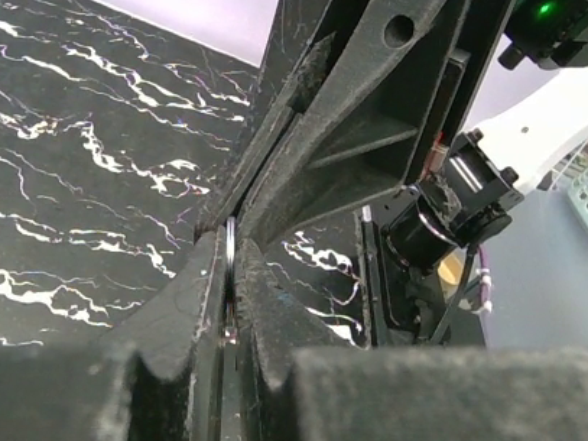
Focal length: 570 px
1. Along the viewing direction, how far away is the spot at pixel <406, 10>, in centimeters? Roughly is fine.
around 16 cm
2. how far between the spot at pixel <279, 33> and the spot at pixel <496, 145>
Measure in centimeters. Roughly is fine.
around 38 cm
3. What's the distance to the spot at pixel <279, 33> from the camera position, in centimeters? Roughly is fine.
around 17 cm
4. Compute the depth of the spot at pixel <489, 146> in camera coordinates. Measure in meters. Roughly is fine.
around 0.50 m
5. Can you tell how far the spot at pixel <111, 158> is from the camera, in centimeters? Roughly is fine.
around 50 cm
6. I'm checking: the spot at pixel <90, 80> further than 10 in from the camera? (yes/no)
yes
